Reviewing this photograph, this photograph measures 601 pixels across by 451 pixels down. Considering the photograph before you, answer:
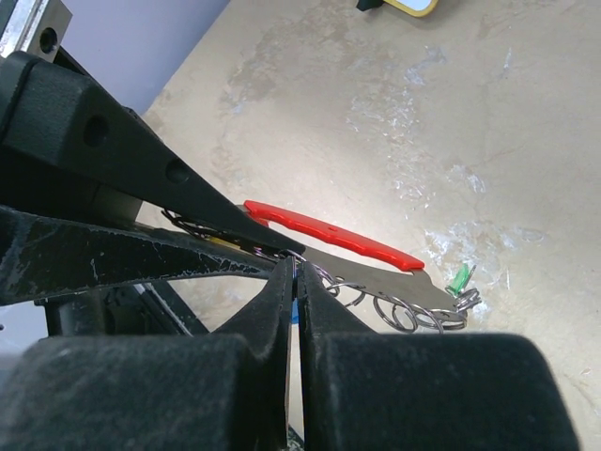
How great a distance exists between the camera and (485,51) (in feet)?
1.438

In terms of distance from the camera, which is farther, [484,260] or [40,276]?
[484,260]

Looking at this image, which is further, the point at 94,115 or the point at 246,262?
the point at 246,262

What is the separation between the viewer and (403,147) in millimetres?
447

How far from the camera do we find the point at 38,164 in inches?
3.67

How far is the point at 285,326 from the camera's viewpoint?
0.276 ft

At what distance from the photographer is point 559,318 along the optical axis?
1.165 feet

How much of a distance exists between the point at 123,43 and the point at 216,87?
0.488 ft

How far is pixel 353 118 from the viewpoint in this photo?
0.479 metres

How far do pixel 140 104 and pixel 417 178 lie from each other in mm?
477

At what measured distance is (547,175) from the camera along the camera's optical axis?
0.386 metres

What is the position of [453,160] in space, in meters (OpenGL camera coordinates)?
(0.169, 0.081, -0.424)

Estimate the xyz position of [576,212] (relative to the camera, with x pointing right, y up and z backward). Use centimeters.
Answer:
(27.3, 1.8, -36.9)

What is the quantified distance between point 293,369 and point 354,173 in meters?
0.410

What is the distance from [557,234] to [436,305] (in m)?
0.283

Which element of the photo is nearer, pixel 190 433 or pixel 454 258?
pixel 190 433

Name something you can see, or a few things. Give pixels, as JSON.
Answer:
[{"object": "green-tagged key", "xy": [460, 279]}]

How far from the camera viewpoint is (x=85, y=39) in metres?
0.511
